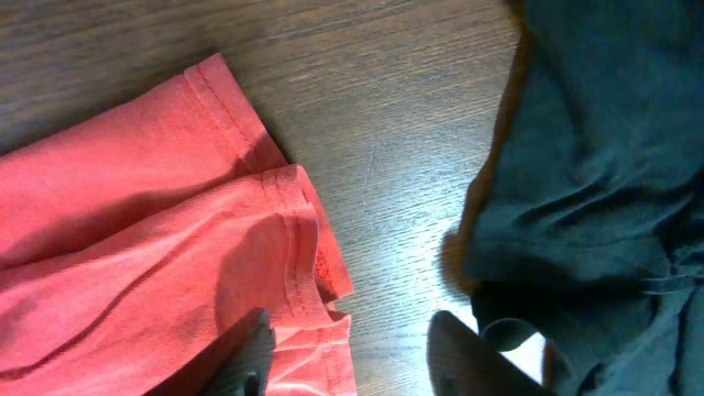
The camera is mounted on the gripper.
The left/right gap between the gripper fingers and the black garment at (585, 252) measures 11.9cm right.
The lateral shift required before the jaws line up with the orange cloth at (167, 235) is 7.1cm left.
To be level with the black garment at (585, 252), the gripper must still advance 7.9cm.
The forward offset of the orange cloth from the gripper's fingertips along the tool axis is 4.8cm.
